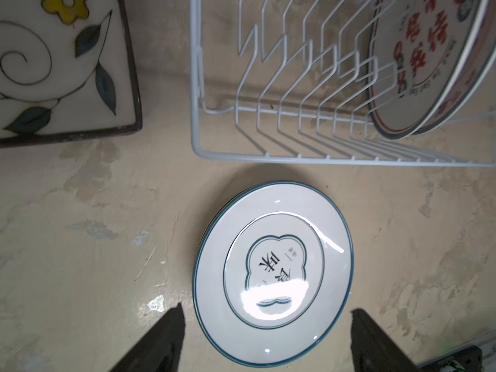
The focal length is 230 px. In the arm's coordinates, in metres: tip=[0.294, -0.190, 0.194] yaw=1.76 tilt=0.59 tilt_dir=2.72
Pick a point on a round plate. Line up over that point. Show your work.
Round plate: pixel (274, 262)
Where the gripper would land: (210, 245)
Gap right in the picture ≈ 0.078 m
Gap up in the picture ≈ -0.030 m
Picture right, in the arm's axes = (cos(yaw), sin(yaw)) = (cos(1.76), sin(1.76)) = (-0.188, 0.982)
Picture up, in the arm's axes = (-sin(yaw), cos(yaw)) = (-0.982, -0.188)
Move = gap right × picture right + gap up × picture up = 0.078 × (-0.188, 0.982) + (-0.030) × (-0.982, -0.188) = (0.015, 0.082) m
Target = tip + move = (0.294, -0.190) + (0.015, 0.082) = (0.309, -0.108) m
Distance to move = √(0.015² + 0.082²) = 0.083 m
Already lined up (within 0.02 m)? 0.083 ≥ 0.02, so no
